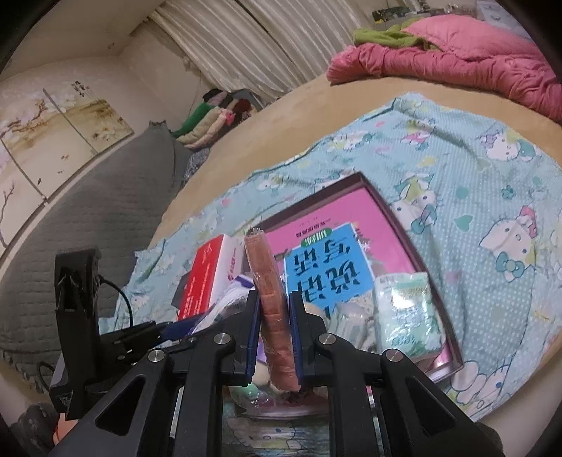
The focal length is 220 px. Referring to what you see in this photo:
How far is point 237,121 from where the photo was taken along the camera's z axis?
177.0 centimetres

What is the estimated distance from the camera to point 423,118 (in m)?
0.320

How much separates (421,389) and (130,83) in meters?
3.155

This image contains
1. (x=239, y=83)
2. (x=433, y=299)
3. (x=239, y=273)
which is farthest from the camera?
(x=239, y=83)

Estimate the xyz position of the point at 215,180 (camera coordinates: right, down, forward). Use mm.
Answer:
(-269, -264, 896)

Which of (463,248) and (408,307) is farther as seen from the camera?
(463,248)

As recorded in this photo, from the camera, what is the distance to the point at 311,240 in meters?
0.327

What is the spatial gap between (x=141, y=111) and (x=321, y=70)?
7.189 feet

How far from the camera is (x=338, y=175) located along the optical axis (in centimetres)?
39.8

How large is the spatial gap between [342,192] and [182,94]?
288.6cm

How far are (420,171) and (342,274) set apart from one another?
20.2cm

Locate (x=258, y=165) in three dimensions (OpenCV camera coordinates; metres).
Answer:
(-0.061, -0.246, 0.682)

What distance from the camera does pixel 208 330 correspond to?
0.170 m

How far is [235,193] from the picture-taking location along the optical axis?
2.134 ft

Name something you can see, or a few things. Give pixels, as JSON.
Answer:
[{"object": "clear-wrapped reddish-brown slab", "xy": [270, 299]}]

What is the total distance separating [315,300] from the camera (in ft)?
0.837

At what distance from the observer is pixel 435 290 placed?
0.501 ft

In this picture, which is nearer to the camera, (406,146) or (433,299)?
(433,299)
